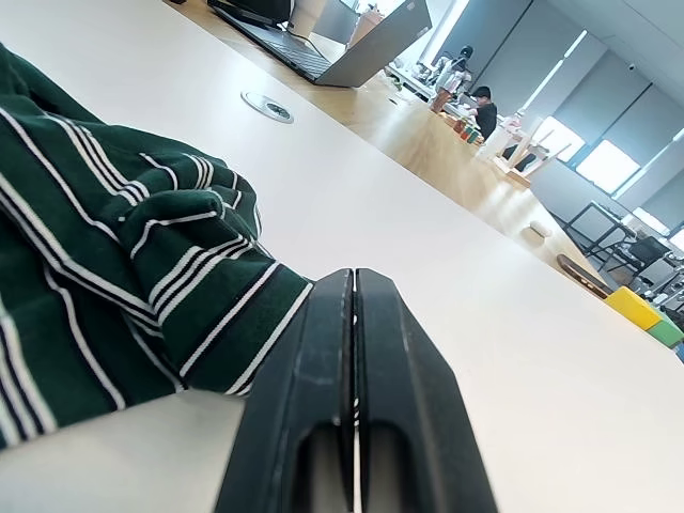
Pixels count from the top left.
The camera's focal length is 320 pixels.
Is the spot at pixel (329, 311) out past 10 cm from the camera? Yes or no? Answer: No.
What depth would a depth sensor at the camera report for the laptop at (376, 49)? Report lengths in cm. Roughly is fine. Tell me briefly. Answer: 67 cm, roughly.
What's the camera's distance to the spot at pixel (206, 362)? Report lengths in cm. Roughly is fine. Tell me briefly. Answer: It's about 11 cm away.
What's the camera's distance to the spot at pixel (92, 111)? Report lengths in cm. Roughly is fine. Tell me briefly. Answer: Depth: 20 cm.
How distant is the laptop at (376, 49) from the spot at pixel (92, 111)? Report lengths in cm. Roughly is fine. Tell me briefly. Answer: I get 63 cm.
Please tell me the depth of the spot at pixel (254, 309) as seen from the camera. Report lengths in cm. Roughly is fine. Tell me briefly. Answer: The spot at pixel (254, 309) sits about 11 cm away.
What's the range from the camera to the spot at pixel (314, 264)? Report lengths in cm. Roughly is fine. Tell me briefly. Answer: About 20 cm from the camera.
